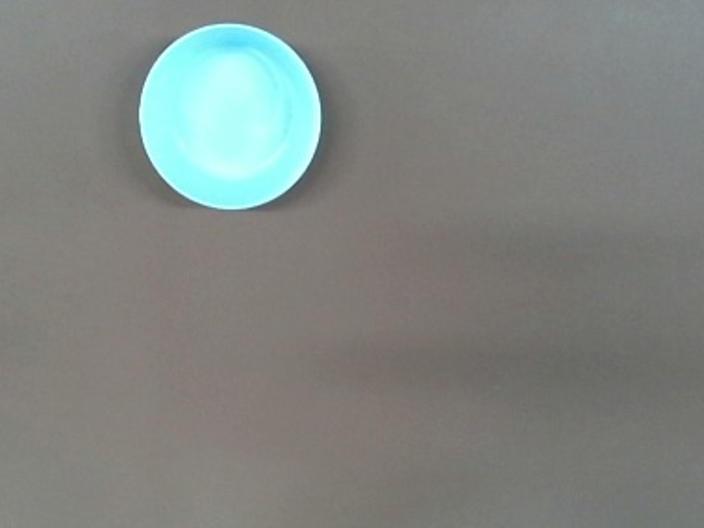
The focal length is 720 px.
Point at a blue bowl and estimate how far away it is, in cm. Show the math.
Location: (228, 95)
Endpoints: (229, 25), (229, 208)
Apparent size = 208 - 25 = 183 px
Actual size ≈ 12.1 cm
Distance from the camera = focal length × actual size / apparent size = 720 × 12.1 / 183 = 47.6 cm
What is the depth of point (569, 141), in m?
0.521
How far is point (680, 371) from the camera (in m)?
0.581
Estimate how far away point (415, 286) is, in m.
0.556
